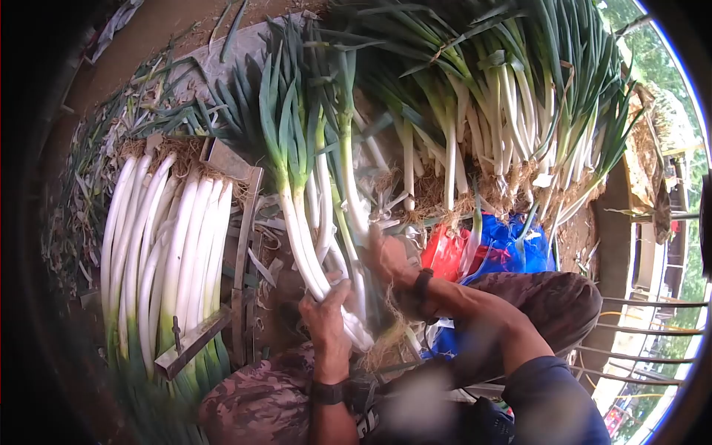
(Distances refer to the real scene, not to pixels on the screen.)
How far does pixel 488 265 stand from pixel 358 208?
18.53 inches

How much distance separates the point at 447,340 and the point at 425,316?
220mm

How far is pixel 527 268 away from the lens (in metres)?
0.618

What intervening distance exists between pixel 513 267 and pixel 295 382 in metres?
0.692

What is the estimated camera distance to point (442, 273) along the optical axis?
0.680 metres

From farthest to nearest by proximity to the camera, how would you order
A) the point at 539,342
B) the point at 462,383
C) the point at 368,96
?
the point at 368,96, the point at 462,383, the point at 539,342

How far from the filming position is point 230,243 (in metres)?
0.581

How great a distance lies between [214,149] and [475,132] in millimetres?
593

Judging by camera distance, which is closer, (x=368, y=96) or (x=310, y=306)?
(x=310, y=306)

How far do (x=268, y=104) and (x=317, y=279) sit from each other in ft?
1.679

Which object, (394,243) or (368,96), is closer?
(394,243)

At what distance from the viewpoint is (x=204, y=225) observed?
326 millimetres

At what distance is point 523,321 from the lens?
283mm

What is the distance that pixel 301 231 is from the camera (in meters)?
0.374

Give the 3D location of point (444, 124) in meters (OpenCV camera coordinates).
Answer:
(0.196, -0.278, 0.553)

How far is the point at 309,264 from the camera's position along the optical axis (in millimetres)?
345

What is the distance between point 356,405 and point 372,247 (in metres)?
0.295

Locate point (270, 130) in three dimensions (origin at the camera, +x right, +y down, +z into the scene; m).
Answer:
(-0.251, -0.236, 0.489)

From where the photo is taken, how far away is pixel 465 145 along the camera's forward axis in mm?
569

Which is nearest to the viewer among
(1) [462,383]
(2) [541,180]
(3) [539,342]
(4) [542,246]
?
(3) [539,342]

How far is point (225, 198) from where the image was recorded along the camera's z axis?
1.226 feet

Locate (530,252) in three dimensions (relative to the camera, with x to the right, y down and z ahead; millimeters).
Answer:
(567, 93, 669)

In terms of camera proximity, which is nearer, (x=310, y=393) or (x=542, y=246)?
(x=310, y=393)
